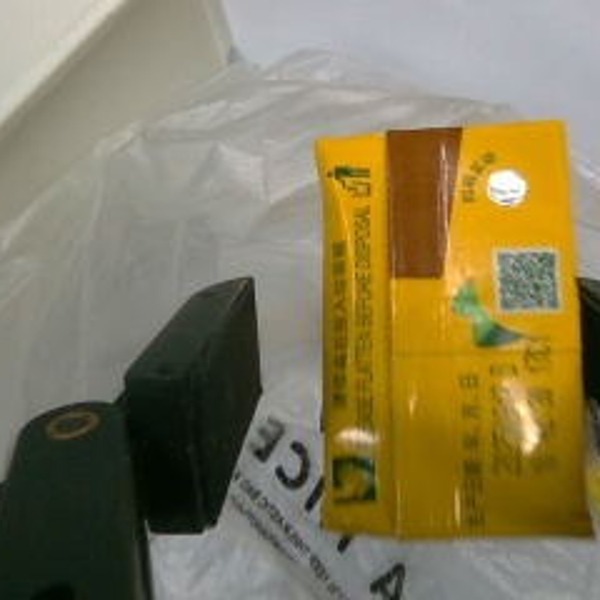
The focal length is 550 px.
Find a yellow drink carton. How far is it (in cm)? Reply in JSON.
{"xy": [451, 251], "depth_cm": 8.1}
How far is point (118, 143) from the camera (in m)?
0.141
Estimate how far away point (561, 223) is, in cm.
8.1
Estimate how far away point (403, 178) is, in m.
0.083
